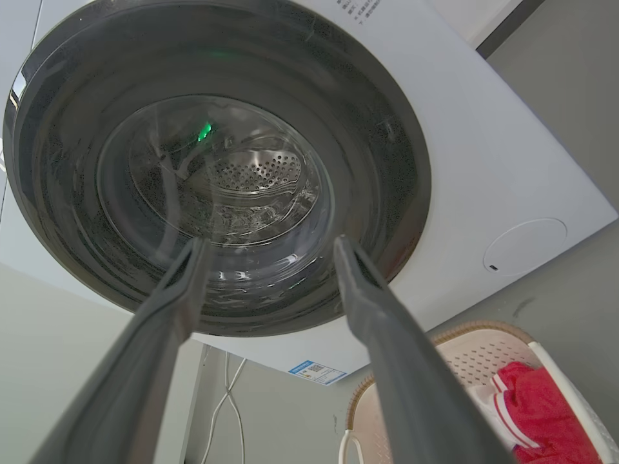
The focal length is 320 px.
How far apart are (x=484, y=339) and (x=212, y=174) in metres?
0.41

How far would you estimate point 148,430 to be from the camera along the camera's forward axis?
0.06 m

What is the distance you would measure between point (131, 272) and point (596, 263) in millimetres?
658

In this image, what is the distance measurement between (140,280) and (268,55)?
1.190ft

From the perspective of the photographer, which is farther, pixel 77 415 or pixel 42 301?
pixel 42 301

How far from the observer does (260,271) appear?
19.10 inches

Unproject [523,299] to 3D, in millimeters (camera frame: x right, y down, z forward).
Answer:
(331, 105, 534)

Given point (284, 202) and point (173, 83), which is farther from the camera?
point (284, 202)

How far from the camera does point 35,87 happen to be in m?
0.26

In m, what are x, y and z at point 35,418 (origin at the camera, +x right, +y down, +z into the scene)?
(-0.886, 0.613, 0.904)

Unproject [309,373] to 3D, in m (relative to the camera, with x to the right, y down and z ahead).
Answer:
(-0.001, 0.297, 0.673)

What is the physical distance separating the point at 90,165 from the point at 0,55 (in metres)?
0.14

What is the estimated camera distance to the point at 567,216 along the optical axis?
460 mm

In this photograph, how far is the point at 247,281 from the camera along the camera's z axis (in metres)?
0.49

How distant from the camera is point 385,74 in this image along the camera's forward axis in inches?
11.50

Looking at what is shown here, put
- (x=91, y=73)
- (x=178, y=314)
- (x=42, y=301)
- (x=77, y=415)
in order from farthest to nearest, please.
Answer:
(x=42, y=301)
(x=91, y=73)
(x=178, y=314)
(x=77, y=415)

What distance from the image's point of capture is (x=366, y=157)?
1.073 feet

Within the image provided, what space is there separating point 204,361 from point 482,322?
1.29 meters

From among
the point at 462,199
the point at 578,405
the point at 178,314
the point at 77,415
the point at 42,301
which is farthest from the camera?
the point at 42,301

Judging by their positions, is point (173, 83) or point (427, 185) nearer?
point (173, 83)

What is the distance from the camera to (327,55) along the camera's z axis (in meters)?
0.26

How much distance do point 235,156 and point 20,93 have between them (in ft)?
0.75

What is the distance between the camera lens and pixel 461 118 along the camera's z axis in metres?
0.35
